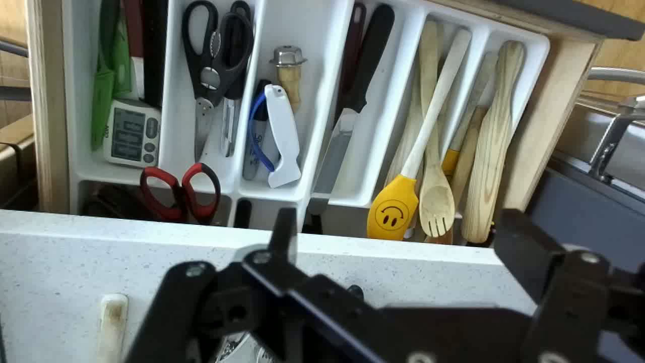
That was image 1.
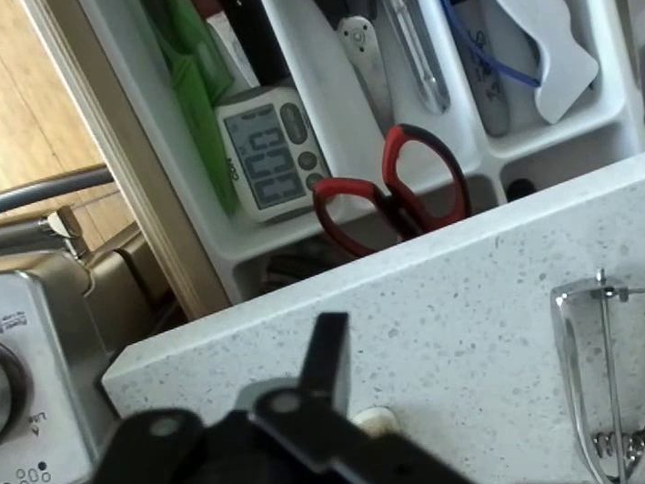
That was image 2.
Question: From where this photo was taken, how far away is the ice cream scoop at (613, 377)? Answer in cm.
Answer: 31.3cm

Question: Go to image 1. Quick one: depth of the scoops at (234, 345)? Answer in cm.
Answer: 43.6cm

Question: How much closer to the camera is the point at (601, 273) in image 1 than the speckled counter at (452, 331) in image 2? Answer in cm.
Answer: 22.0cm

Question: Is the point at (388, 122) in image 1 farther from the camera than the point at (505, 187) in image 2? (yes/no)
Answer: yes

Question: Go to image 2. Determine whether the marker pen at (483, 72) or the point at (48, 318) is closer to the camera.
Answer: the point at (48, 318)

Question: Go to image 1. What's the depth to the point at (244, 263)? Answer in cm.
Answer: 11.3cm

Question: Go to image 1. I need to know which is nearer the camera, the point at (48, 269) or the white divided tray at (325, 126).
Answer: the point at (48, 269)

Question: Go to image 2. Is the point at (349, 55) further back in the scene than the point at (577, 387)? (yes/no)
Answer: yes

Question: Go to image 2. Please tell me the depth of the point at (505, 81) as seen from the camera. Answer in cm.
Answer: 43.0cm

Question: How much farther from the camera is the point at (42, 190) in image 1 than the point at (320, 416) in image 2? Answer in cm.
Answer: 28.2cm

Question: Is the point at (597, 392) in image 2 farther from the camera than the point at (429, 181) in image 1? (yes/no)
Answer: no

